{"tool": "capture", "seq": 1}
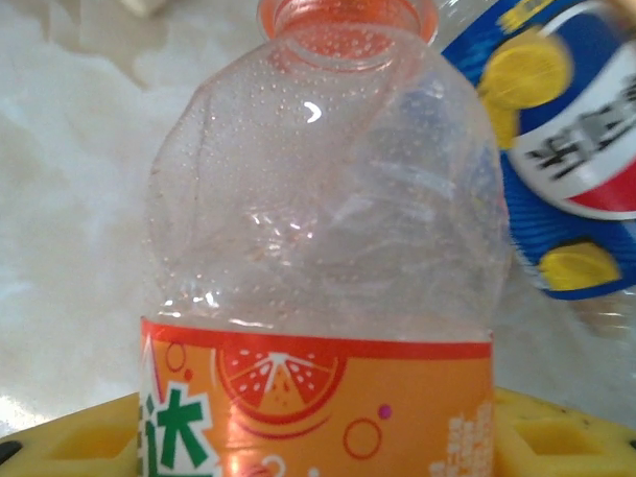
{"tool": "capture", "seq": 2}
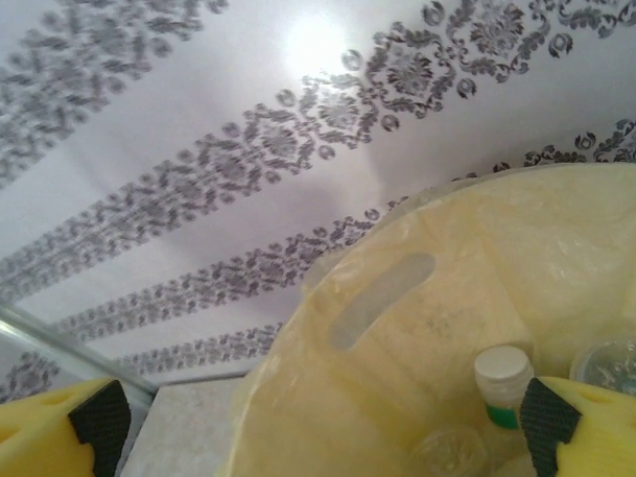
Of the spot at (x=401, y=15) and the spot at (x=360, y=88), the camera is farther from the spot at (x=360, y=88).
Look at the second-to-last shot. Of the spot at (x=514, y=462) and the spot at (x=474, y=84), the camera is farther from the spot at (x=474, y=84).
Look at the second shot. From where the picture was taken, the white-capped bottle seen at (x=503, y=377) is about thirty centimetres away.
